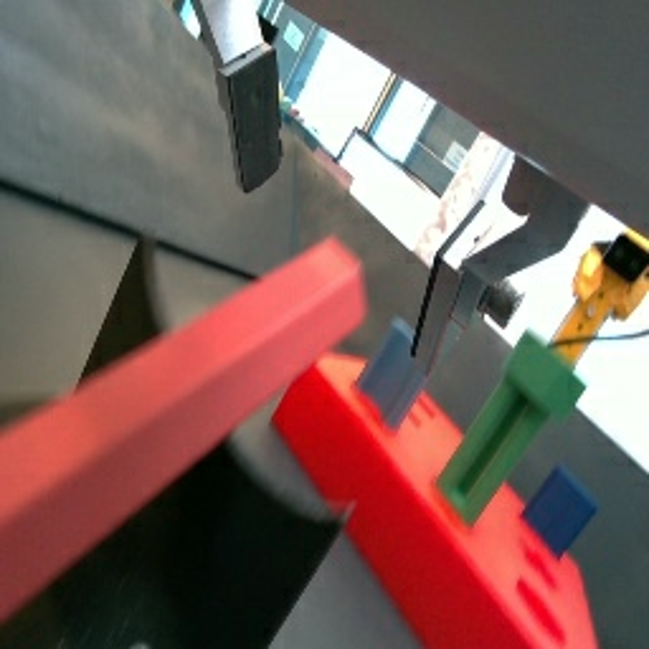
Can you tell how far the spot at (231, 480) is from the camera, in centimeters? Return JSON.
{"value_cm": 13.4}
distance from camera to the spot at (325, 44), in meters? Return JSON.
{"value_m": 4.133}
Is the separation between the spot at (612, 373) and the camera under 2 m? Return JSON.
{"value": true}
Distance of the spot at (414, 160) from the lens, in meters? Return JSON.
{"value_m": 3.774}
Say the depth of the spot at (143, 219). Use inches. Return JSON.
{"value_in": 14.4}
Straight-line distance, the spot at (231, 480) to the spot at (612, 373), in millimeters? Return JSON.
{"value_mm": 1831}
